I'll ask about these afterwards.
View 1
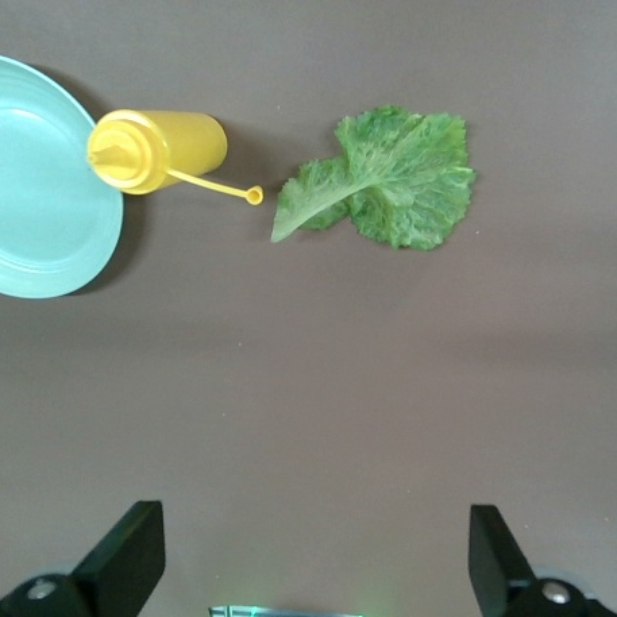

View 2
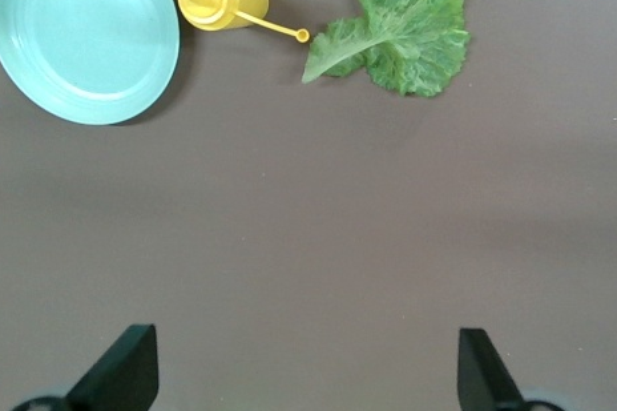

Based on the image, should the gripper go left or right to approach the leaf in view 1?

right

